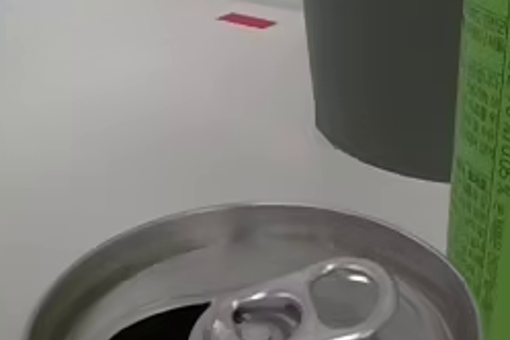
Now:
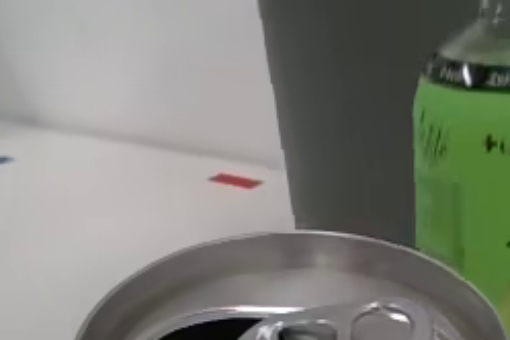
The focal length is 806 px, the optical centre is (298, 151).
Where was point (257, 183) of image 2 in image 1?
[271, 23]
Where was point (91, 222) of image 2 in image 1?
[83, 51]
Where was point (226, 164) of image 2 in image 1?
[238, 4]
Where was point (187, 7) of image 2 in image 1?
out of view
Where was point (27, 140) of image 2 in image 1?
out of view
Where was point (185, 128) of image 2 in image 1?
out of view
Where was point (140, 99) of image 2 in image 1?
out of view
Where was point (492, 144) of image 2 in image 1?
out of view
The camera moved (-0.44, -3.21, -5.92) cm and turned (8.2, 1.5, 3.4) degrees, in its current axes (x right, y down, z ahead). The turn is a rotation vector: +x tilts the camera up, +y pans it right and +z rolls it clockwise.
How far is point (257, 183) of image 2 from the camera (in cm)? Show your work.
Same point in image 1: (271, 23)
Lens distortion: small
With the camera's turn undone = (271, 23) rotated by (-8.2, -1.5, -3.4) degrees = (246, 142)
Parallax in y = 142 - 183 = -41 px
Pixels from centre = 142 - 151 = -9 px
Depth = (focal length × move down - pixels from centre × move ahead) / parallax = (806 × (-3.21) - (-9) × (-5.92)) / (-41) = (-2587.26 - 53.28) / (-41) = -2640.54 / (-41) = 64.4 cm
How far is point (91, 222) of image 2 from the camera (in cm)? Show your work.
Same point in image 1: (83, 51)
Lens distortion: small
With the camera's turn undone = (83, 51) rotated by (-8.2, -1.5, -3.4) degrees = (60, 180)
Parallax in y = 180 - 222 = -42 px
Pixels from centre = 180 - 151 = 29 px
Depth = (focal length × move down - pixels from centre × move ahead) / parallax = (806 × (-3.21) - 29 × (-5.92)) / (-42) = (-2587.26 - (-171.68)) / (-42) = -2415.58 / (-42) = 57.5 cm
